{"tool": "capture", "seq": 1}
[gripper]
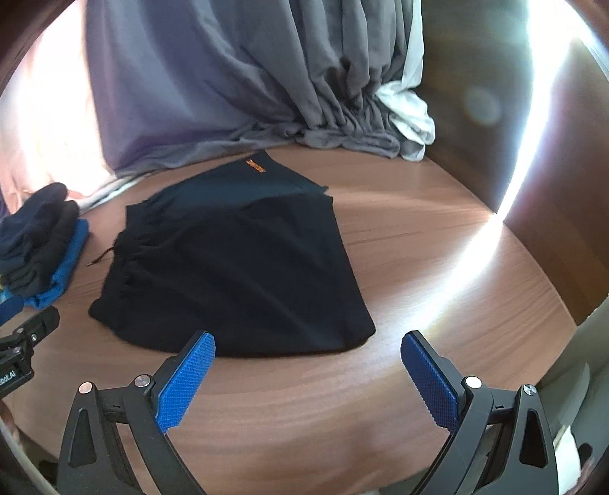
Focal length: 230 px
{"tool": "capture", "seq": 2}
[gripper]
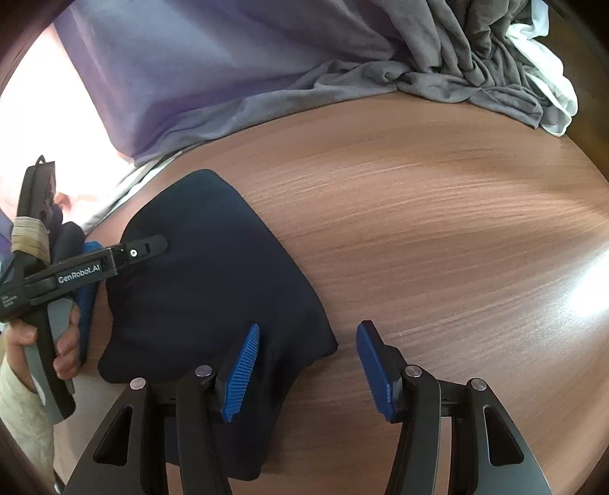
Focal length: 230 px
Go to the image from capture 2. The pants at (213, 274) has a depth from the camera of 16.1 centimetres.
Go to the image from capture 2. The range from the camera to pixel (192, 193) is 20.4 centimetres.
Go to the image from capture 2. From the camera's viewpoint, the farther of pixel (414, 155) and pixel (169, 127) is pixel (169, 127).
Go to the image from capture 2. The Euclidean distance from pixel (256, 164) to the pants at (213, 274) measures 15.0 centimetres.
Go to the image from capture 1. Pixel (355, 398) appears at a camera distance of 16.1 centimetres.
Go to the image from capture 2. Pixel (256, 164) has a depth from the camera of 24.8 centimetres.
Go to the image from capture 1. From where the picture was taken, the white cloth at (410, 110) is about 40.3 centimetres away.
